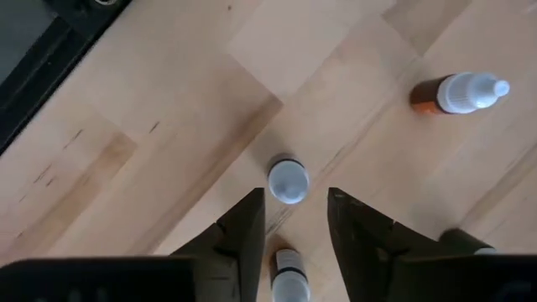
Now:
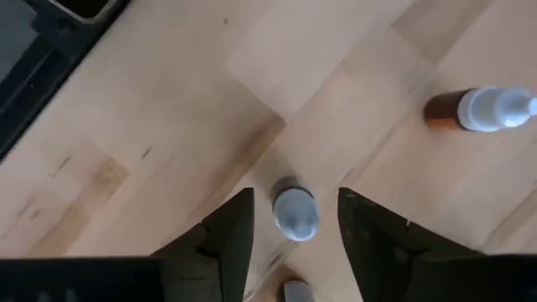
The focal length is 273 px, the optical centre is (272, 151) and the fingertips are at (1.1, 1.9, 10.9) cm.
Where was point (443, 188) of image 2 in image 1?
[424, 168]
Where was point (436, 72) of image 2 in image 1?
[423, 60]
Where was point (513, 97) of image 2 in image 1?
[482, 81]
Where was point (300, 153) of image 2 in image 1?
[295, 131]
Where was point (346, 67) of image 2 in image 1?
[340, 55]
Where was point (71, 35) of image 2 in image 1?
[87, 17]
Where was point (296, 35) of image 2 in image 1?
[294, 24]
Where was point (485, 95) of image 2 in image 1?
[460, 79]
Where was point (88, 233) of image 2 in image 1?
[98, 201]
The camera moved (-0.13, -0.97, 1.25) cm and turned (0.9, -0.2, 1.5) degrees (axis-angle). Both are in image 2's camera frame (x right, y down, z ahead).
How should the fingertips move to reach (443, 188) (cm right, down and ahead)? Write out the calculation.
In image 1: (424, 168)
Lens distortion: small
Corrected for the turn = (424, 168) rotated by (-0.9, 0.2, -1.5) degrees = (426, 168)
Shift in y = 168 − 188 = -20 px
Pixels from centre = 168 − 151 = 17 px
Depth = (focal length × move down − pixels from centre × move ahead) / shift = (273 × (-0.97) − 17 × 1.25) / (-20) = (-264.81 − 21.25) / (-20) = -286.06 / (-20) = 14.3 cm
Right of the camera = (x − centre x) × depth / focal length = (443 − 272) × 14.3 / 273 = 9.0 cm
Down from the camera = (y − centre y) × depth / focal length = (188 − 151) × 14.3 / 273 = 1.9 cm
Offset = (right, down, depth) − fingertips = (9.0, 1.9, 14.3) − (1.1, 1.9, 10.9) = (7.9, 0.0, 3.4) cm
Would closing now pinch that exact spot? no
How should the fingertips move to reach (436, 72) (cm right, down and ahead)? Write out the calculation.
In image 1: (423, 60)
Lens distortion: small
Corrected for the turn = (423, 60) rotated by (-0.9, 0.2, -1.5) degrees = (421, 61)
Shift in x = 421 − 436 = -15 px
Pixels from centre = 421 − 272 = 149 px
Depth = (focal length × move right − pixels from centre × move ahead) / shift = (273 × (-0.13) − 149 × 1.25) / (-15) = (-35.49 − 186.25) / (-15) = -221.74 / (-15) = 14.8 cm
Right of the camera ≈ 9.0 cm
Down from the camera ≈ -4.4 cm
Offset = (right, down, depth) − fingertips = (9.0, -4.4, 14.8) − (1.1, 1.9, 10.9) = (7.9, -6.3, 3.9) cm
Would closing now pinch that exact spot? no
